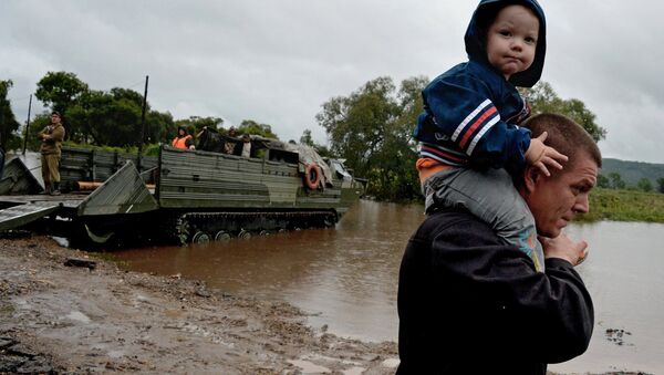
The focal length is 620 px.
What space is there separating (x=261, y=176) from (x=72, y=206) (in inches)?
219

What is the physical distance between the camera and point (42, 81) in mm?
43281

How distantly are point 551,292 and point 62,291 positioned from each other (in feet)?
21.7

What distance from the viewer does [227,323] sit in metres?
6.71

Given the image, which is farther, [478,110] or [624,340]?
[624,340]

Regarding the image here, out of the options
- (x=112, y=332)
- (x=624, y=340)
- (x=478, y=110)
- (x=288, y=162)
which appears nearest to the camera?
(x=478, y=110)

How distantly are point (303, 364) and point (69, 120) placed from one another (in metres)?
41.2

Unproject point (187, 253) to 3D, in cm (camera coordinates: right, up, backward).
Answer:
(-285, -131, -1226)

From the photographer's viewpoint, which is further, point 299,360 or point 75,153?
point 75,153

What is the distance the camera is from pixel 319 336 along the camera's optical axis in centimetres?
681

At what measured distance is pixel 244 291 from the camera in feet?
30.2

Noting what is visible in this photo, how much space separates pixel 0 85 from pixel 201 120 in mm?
13836

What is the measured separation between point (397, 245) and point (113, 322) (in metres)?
11.5

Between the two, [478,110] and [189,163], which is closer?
[478,110]

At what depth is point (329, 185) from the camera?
18.8 metres

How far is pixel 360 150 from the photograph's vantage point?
46656 mm

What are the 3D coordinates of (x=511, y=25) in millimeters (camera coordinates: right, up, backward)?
(483, 434, -1666)

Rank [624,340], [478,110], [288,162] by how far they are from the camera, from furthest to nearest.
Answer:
[288,162] → [624,340] → [478,110]

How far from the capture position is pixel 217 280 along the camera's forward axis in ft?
32.5

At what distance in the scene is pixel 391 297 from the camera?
9.74m

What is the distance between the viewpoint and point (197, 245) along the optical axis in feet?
44.0

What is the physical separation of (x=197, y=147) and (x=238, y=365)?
1139cm

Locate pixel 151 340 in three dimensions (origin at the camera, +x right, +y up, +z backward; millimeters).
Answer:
(-1610, -1359, -5520)
